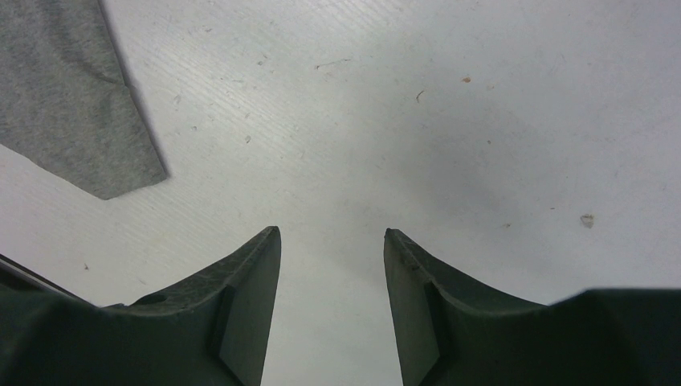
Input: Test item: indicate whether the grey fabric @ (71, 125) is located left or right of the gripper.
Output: left
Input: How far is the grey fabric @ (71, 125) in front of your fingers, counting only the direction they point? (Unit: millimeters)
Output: ~114 mm
